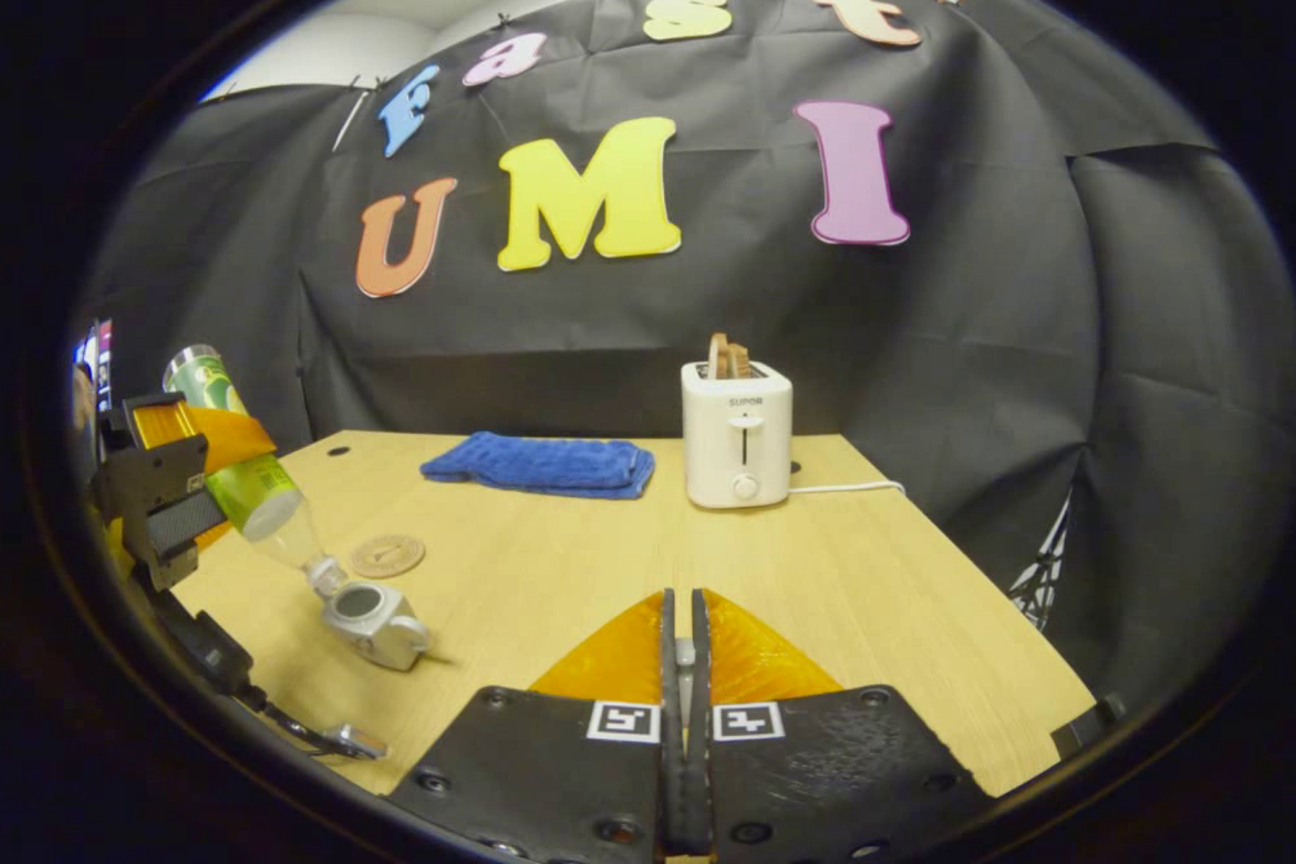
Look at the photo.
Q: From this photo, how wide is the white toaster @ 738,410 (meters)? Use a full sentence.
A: The width of the white toaster @ 738,410 is 0.119 m.
